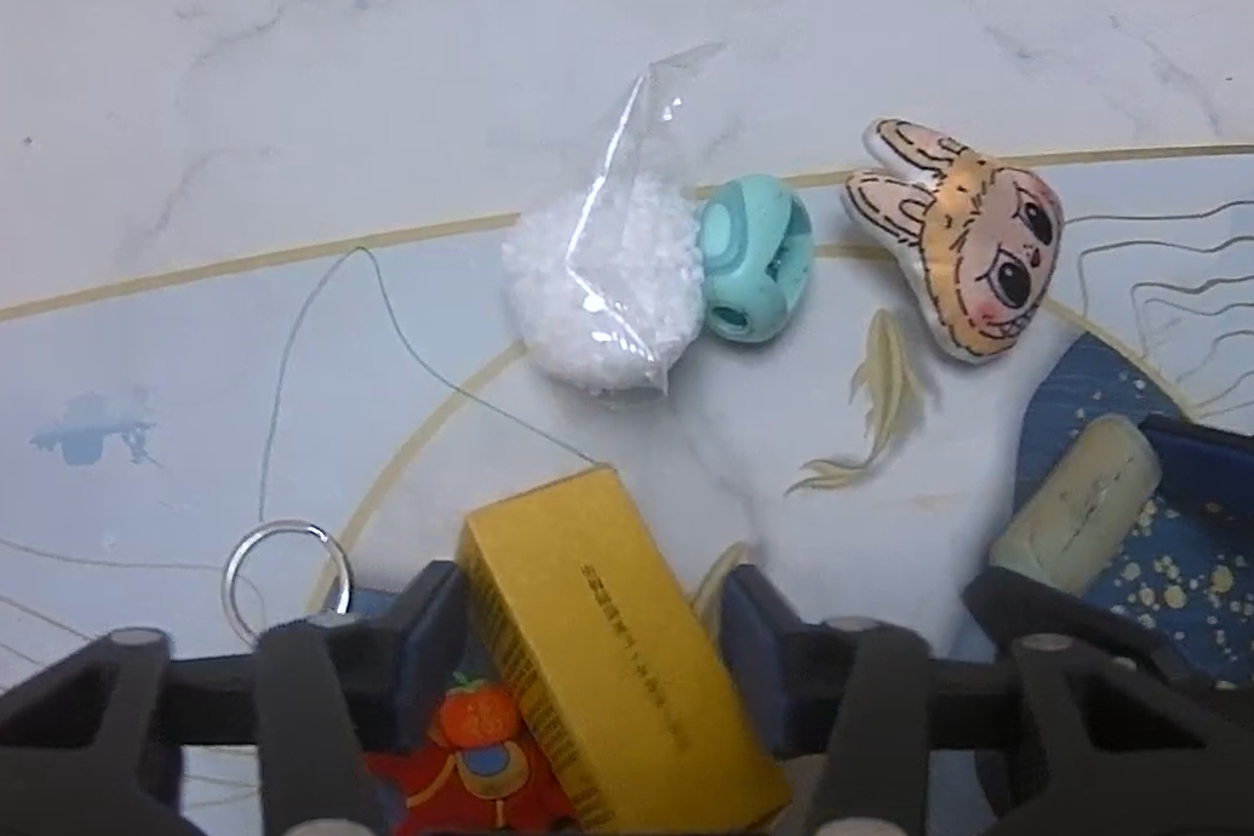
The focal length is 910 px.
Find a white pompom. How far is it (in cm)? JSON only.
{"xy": [607, 309], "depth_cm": 17.5}
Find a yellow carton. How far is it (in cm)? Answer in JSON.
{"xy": [628, 698], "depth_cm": 13.9}
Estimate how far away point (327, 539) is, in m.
0.187
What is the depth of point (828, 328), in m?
0.208
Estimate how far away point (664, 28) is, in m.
0.248
